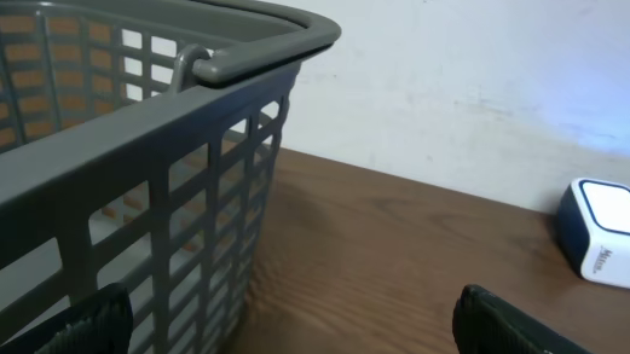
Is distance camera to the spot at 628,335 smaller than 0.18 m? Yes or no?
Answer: no
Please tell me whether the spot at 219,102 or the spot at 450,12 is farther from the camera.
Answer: The spot at 450,12.
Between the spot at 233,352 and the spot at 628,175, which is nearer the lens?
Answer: The spot at 233,352 is nearer.
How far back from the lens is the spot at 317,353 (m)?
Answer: I'd estimate 0.357 m.
